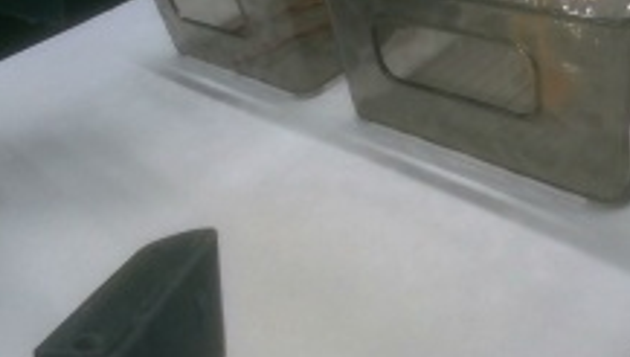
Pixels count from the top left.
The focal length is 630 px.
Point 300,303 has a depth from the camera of 237 millimetres.
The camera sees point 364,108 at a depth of 319 millimetres.
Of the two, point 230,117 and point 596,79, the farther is point 230,117.
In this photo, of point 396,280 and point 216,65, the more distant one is point 216,65.
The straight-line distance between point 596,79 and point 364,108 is 135 millimetres.
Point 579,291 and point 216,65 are 285 millimetres apart.
